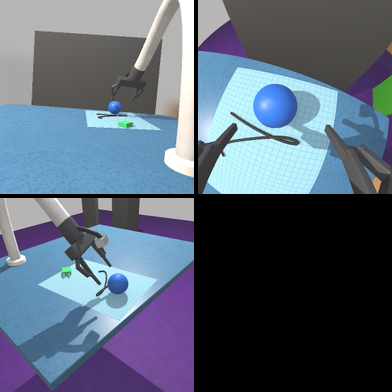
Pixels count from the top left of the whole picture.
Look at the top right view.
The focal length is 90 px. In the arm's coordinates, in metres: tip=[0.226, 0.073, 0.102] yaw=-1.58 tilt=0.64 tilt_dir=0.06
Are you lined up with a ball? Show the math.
Ball: pixel (275, 105)
Spot straight below the gripper: (283, 129)
Offset right in the image ≈ -0.006 m
Offset up in the image ≈ 0.030 m
Image right, in the arm's axes = (cos(yaw), sin(yaw)) = (cos(-1.58), sin(-1.58)) = (-0.009, -1.000)
Image up, in the arm's axes = (-sin(yaw), cos(yaw)) = (1.000, -0.009)
Move = offset right · image right + offset up · image up = -0.006 · (-0.009, -1.000) + 0.030 · (1.000, -0.009) = (0.030, 0.006) m
Target = tip + move = (0.226, 0.073) + (0.030, 0.006) = (0.256, 0.079) m
Distance to move = √(0.030² + 0.006²) = 0.031 m
Lined up (within 0.02 m)? 0.031 ≥ 0.02, so no
